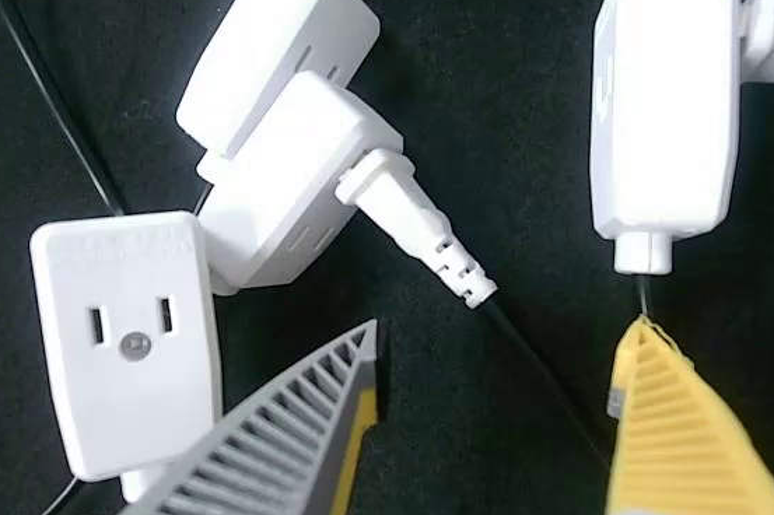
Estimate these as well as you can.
Query: How long is the outlet socket @ <123, 333> at its longest point in cm? Use a full sentence.
Result: The true length of the outlet socket @ <123, 333>, not its pixel size, is 4.7 cm.
Query: Distance of the outlet socket @ <123, 333> relative to the white adapter block @ <668, 95> in cm? Use a full sentence.
Result: The Euclidean distance from the white adapter block @ <668, 95> to the outlet socket @ <123, 333> measures 10.6 cm.
